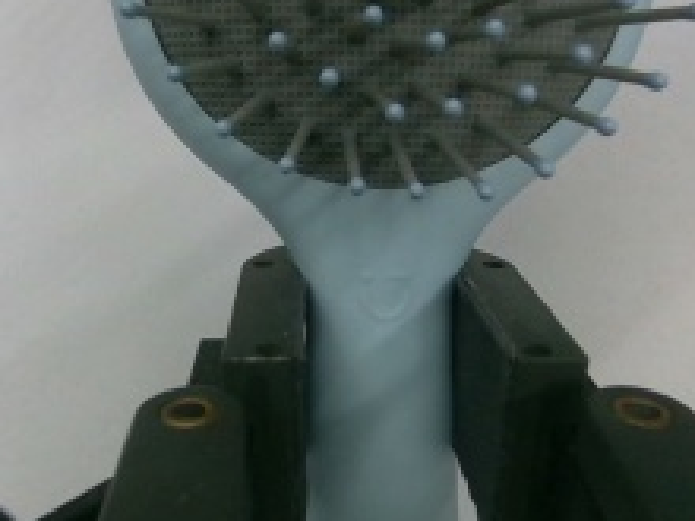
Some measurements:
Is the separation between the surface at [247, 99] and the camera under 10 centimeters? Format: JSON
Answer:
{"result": true}
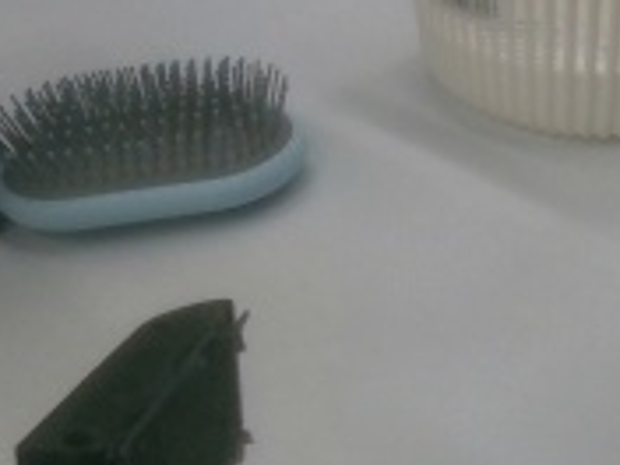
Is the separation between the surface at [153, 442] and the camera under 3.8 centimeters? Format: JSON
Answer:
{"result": false}
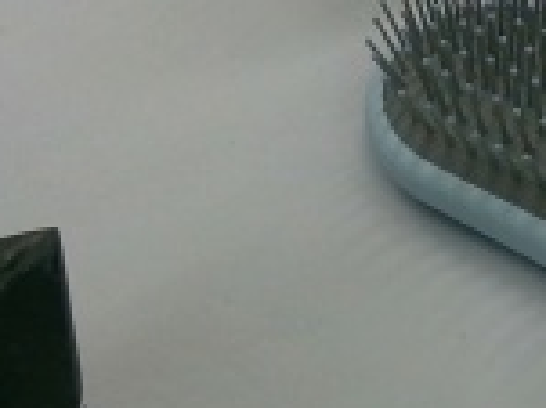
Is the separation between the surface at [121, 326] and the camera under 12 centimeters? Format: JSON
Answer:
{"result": false}
